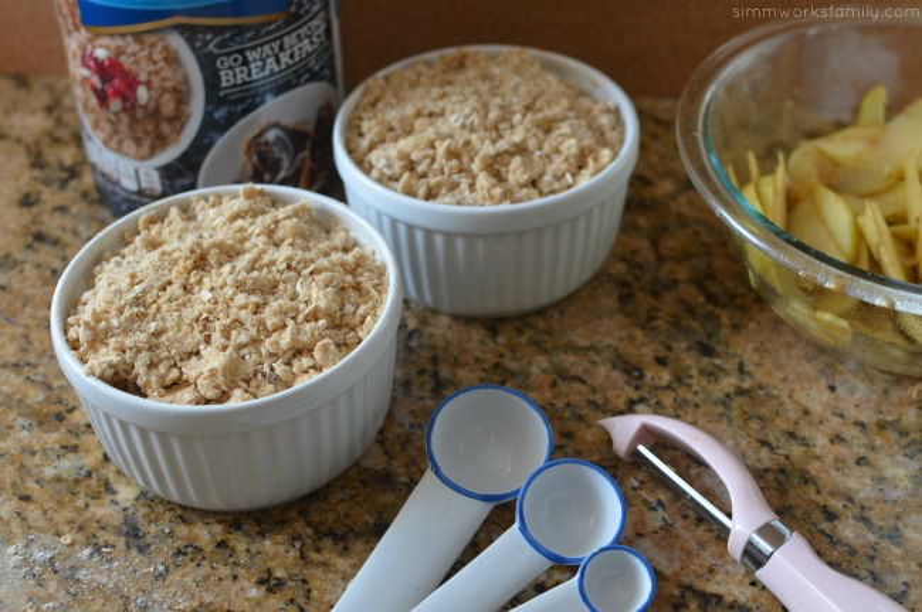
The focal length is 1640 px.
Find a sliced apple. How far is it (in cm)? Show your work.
Location: (837, 220)
Edges: (819, 183), (854, 260)
Size in the image = sqrt((854 - 819)**2 + (260 - 183)**2) = 85 px
Real size ~ 2.8 cm
Depth = focal length * real size / size in the image = 1640 * 2.8 / 85 = 54.0 cm
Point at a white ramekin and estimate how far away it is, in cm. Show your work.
Location: (250, 428)
Edges: (80, 399), (389, 396)
Size in the image = sqrt((389 - 80)**2 + (399 - 396)**2) = 309 px
Real size ~ 8.7 cm
Depth = focal length * real size / size in the image = 1640 * 8.7 / 309 = 46.2 cm
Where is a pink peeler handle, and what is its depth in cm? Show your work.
Location: (707, 453)
Edges: (613, 416), (772, 520)
Size in the image = sqrt((772 - 613)**2 + (520 - 416)**2) = 190 px
Real size ~ 5.6 cm
Depth = focal length * real size / size in the image = 1640 * 5.6 / 190 = 48.3 cm
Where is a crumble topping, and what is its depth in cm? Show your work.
Location: (227, 303)
Edges: (68, 334), (383, 269)
Size in the image = sqrt((383 - 68)**2 + (334 - 269)**2) = 322 px
Real size ~ 9.4 cm
Depth = focal length * real size / size in the image = 1640 * 9.4 / 322 = 47.9 cm
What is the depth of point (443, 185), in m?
0.522
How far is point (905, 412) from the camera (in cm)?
51.5
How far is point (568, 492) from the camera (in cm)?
47.4
